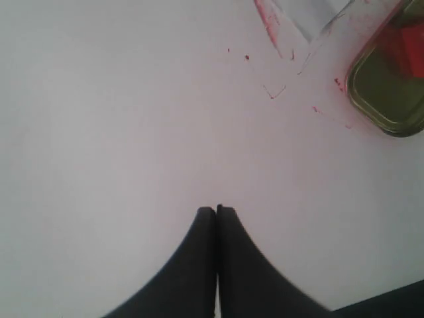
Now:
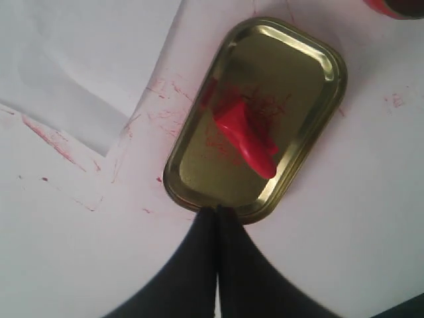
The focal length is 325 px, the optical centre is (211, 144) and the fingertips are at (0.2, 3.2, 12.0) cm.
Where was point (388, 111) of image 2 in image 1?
out of view
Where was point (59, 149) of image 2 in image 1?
[270, 31]
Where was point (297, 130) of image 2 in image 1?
out of view
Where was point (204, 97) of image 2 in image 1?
[397, 12]
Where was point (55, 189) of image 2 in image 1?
[251, 70]
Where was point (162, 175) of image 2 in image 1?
[344, 77]
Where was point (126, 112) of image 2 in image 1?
[336, 8]
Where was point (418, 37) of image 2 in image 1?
out of view
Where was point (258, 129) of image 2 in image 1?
out of view
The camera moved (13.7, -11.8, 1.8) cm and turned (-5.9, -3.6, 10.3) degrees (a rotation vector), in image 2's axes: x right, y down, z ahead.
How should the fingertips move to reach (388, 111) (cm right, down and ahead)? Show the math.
Match in image 1: out of view, so can't triangulate
Estimated depth ≈ 22.4 cm
Right of the camera = (x - centre x) · depth / focal length = (388 - 211) · 22.4 / 325 = 12.2 cm
Down from the camera = (y - centre y) · depth / focal length = (111 - 144) · 22.4 / 325 = -2.3 cm
Offset = (right, down, depth) - fingertips = (12.2, -2.3, 22.4) - (0.2, 3.2, 12.0) = (12.0, -5.5, 10.4) cm
Would closing now pinch that exact spot? no
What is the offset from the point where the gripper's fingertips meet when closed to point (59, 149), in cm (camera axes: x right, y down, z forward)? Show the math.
Match in image 1: (270, 31)
Lens distortion: small
Without the rotation = (270, 31) rotated by (5.9, 3.6, -10.3) degrees = (269, -21)
Shift in x = 269 - 59 = 210 px
Pixels from centre = 269 - 211 = 58 px
Depth = (focal length · move right - pixels from centre · move ahead) / shift = (325 · 13.7 - 58 · 1.8) / 210 = (4452.5 - 104.4) / 210 = 4348.1 / 210 = 20.7 cm
Right of the camera ≈ -9.5 cm
Down from the camera ≈ 0.3 cm
Offset = (right, down, depth) - fingertips = (-9.5, 0.3, 20.7) - (0.2, 3.2, 12.0) = (-9.7, -2.9, 8.7) cm
Would closing now pinch that exact spot? no
